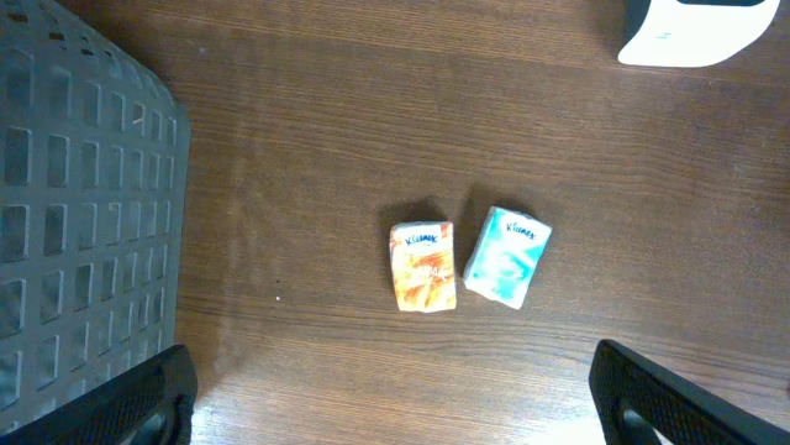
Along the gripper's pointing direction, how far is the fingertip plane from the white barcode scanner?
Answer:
about 266 mm
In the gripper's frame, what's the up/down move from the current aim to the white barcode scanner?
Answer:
70 mm up
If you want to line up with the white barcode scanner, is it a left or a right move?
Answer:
right
